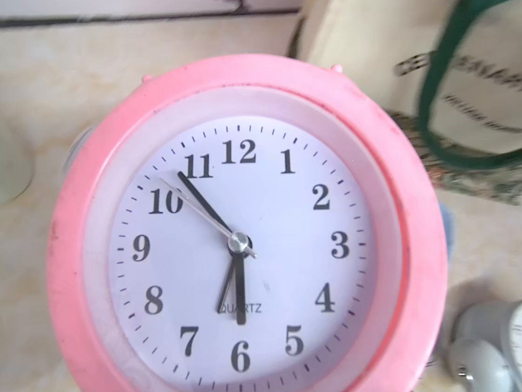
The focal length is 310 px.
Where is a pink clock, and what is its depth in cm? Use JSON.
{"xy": [246, 256], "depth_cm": 8.9}
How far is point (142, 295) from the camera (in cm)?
8.8
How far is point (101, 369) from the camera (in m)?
0.08
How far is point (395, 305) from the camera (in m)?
0.08
